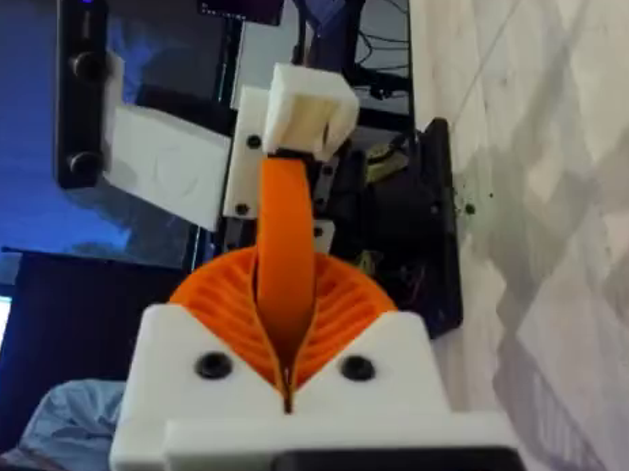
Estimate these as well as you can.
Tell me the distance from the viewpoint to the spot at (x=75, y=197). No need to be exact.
7 feet.
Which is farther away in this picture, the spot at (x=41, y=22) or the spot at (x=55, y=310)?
The spot at (x=41, y=22).
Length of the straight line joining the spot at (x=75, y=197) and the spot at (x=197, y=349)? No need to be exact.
8 feet.
